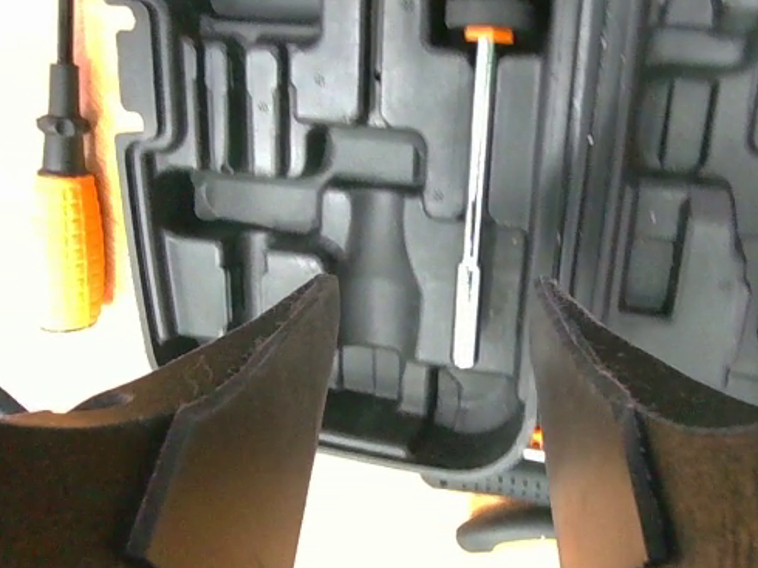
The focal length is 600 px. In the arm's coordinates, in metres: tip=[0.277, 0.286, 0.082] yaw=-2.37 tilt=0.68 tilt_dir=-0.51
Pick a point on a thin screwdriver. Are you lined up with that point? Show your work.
Thin screwdriver: at (65, 184)
Spot straight below the gripper: (470, 243)
Offset right in the image ≈ -0.166 m
Offset up in the image ≈ 0.010 m
Image right, in the arm's axes = (cos(yaw), sin(yaw)) = (cos(-2.37), sin(-2.37)) = (-0.717, -0.697)
Image up, in the arm's axes = (-sin(yaw), cos(yaw)) = (0.697, -0.717)
Move = offset right * image right + offset up * image up = -0.166 * (-0.717, -0.697) + 0.010 * (0.697, -0.717) = (0.126, 0.109) m
Target = tip + move = (0.277, 0.286) + (0.126, 0.109) = (0.403, 0.395) m
Length of the move = sqrt(0.126^2 + 0.109^2) = 0.167 m
Lined up (within 0.02 m)? 0.167 >= 0.02, so no
